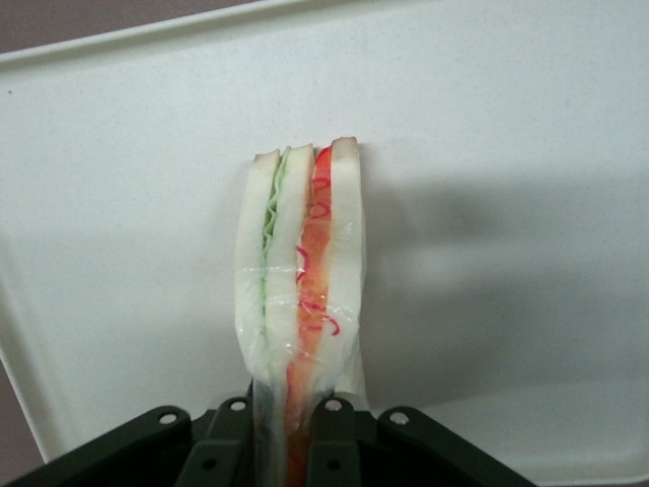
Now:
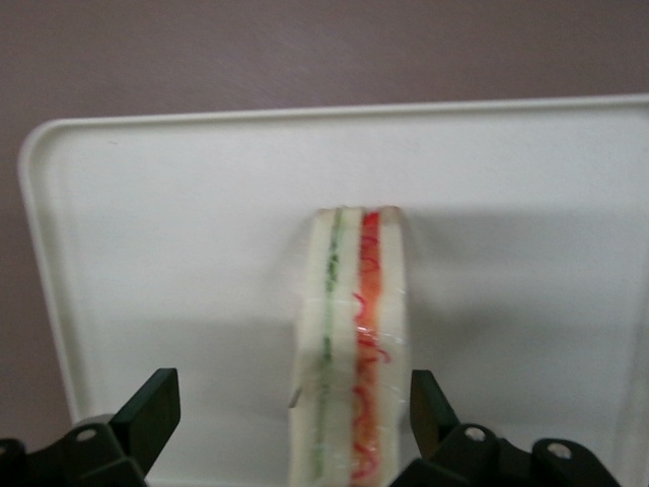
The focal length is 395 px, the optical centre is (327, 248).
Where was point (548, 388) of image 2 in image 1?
[563, 326]
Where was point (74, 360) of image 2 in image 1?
[23, 353]
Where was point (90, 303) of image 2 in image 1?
[29, 287]
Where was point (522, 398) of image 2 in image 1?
[534, 341]
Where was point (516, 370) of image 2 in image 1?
[523, 309]
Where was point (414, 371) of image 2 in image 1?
on the gripper
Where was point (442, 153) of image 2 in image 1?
[402, 51]
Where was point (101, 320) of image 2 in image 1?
[45, 304]
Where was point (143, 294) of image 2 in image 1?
[84, 269]
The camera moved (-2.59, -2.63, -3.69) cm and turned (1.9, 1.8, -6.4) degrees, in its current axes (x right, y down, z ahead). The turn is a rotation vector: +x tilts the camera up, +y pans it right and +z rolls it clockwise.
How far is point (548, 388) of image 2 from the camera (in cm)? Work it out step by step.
Same point in image 1: (563, 326)
Lens distortion: small
Without the rotation = (563, 326) rotated by (-1.9, -1.8, 6.4) degrees = (538, 363)
Shift in y = 363 - 388 = -25 px
Pixels from centre = 363 - 248 = 115 px
Depth = (focal length * move down - pixels from centre * move ahead) / shift = (395 * (-2.63) - 115 * (-3.69)) / (-25) = (-1038.85 - (-424.35)) / (-25) = -614.5 / (-25) = 24.6 cm
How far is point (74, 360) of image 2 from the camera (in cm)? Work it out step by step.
Same point in image 1: (23, 353)
Lens distortion: small
Without the rotation = (23, 353) rotated by (-1.9, -1.8, 6.4) degrees = (-11, 333)
Shift in x = -11 - 74 = -85 px
Pixels from centre = -11 - 327 = -338 px
Depth = (focal length * move right - pixels from centre * move ahead) / shift = (395 * (-2.59) - (-338) * (-3.69)) / (-85) = (-1023.05 - 1247.22) / (-85) = -2270.27 / (-85) = 26.7 cm
